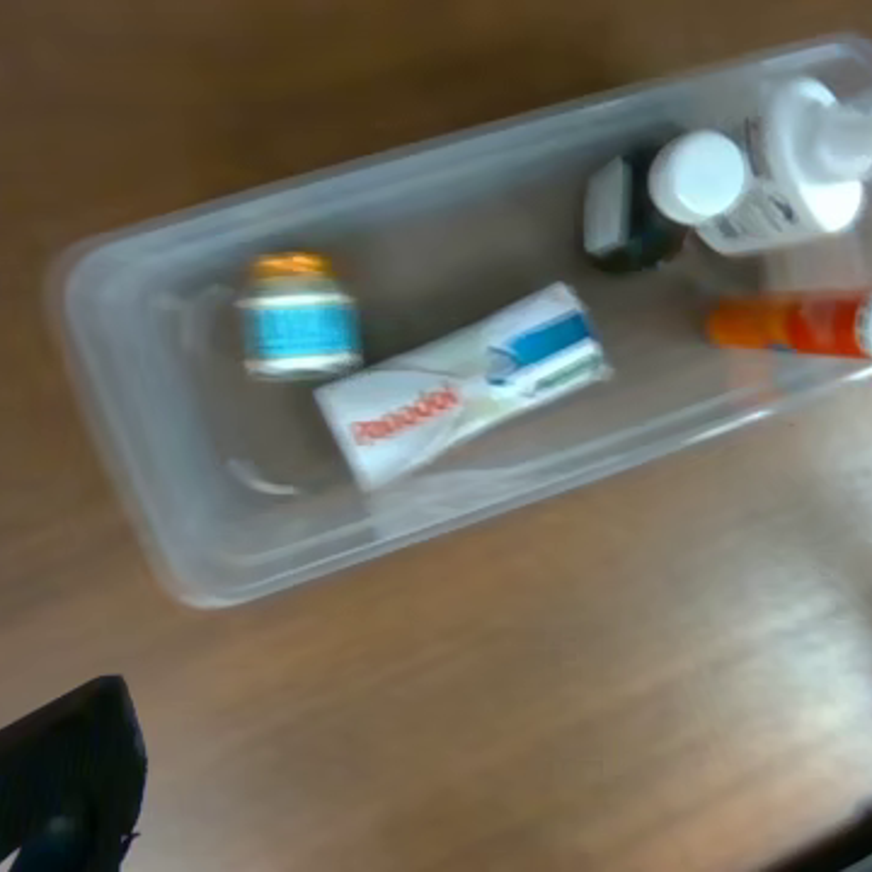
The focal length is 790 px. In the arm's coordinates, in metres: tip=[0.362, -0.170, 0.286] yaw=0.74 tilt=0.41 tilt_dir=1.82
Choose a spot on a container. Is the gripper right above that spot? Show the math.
Container: pixel (442, 221)
Spot straight below the gripper: (404, 459)
Error right in the image ~ 0.018 m
Error up in the image ~ 0.109 m
Image right, in the arm's axes = (cos(yaw), sin(yaw)) = (cos(0.74), sin(0.74)) = (0.738, 0.674)
Image up, in the arm's axes = (-sin(yaw), cos(yaw)) = (-0.674, 0.738)
Move = error right * image right + error up * image up = 0.018 * (0.738, 0.674) + 0.109 * (-0.674, 0.738) = (-0.060, 0.093) m
Goal = tip + move = (0.362, -0.170) + (-0.060, 0.093) = (0.302, -0.077) m
Length of the move = sqrt((-0.060)**2 + 0.093**2) = 0.111 m
Lined up (within 0.02 m)? 0.111 >= 0.02, so no
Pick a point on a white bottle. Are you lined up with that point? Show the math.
White bottle: pixel (824, 144)
Spot straight below the gripper: (404, 459)
Error right in the image ~ 0.144 m
Error up in the image ~ 0.123 m
Image right, in the arm's axes = (cos(yaw), sin(yaw)) = (cos(0.74), sin(0.74)) = (0.738, 0.674)
Image up, in the arm's axes = (-sin(yaw), cos(yaw)) = (-0.674, 0.738)
Move = error right * image right + error up * image up = 0.144 * (0.738, 0.674) + 0.123 * (-0.674, 0.738) = (0.023, 0.188) m
Goal = tip + move = (0.362, -0.170) + (0.023, 0.188) = (0.385, 0.018) m
Length of the move = sqrt(0.023**2 + 0.188**2) = 0.189 m
Lined up (within 0.02 m)? 0.189 >= 0.02, so no
